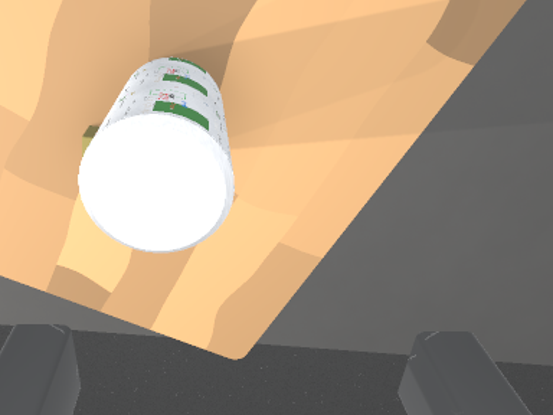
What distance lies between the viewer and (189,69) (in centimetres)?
24.3

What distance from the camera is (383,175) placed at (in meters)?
0.331

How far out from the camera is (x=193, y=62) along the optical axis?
0.269m

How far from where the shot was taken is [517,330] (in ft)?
1.419

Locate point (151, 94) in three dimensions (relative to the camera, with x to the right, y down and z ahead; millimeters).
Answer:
(-56, -51, 188)

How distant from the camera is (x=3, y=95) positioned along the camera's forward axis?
0.258 m

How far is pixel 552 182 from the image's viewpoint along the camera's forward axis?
1.169ft

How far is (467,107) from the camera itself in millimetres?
316

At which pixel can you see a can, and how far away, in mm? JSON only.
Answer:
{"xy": [160, 160], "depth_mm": 170}

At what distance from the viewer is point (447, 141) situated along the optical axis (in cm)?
32.6
